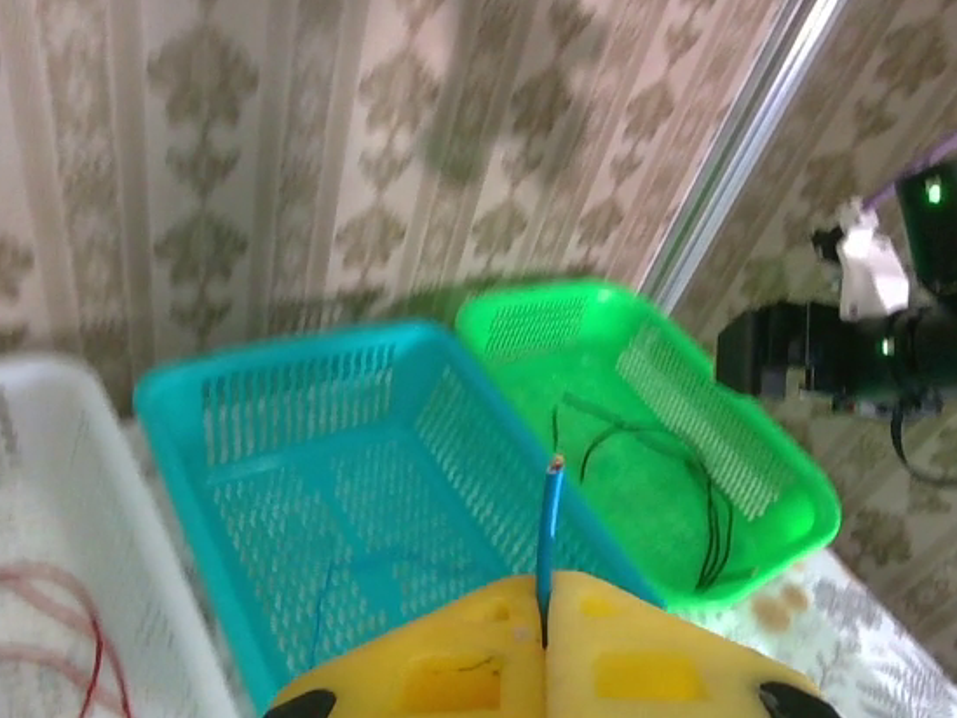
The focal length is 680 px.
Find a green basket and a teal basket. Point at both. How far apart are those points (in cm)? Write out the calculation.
Green basket: at (607, 380), depth ≈ 80.9 cm
Teal basket: at (356, 480), depth ≈ 59.7 cm
Offset across the image ≈ 25.7 cm
Depth offset = 80.9 − 59.7 = 21.2 cm
Total distance = √(offset across the image² + depth offset²) = √(25.7² + 21.2²) = 33.3 cm
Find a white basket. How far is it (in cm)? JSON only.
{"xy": [61, 497], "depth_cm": 48.2}
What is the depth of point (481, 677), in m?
0.072
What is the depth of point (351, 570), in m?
0.534
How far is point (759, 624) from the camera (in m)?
0.626
